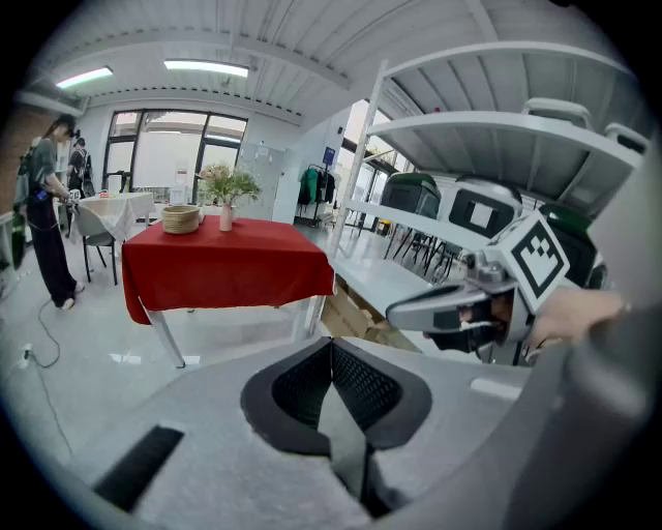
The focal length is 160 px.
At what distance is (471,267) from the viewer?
0.16 m

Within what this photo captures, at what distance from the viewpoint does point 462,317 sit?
0.12 meters

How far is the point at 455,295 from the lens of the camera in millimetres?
133

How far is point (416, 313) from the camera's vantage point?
0.14 meters

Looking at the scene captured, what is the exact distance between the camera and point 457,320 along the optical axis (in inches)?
4.64

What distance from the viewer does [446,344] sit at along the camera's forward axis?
0.480 feet

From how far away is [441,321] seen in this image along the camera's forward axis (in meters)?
0.13

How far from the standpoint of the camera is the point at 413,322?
143 millimetres

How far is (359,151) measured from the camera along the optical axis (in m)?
0.74
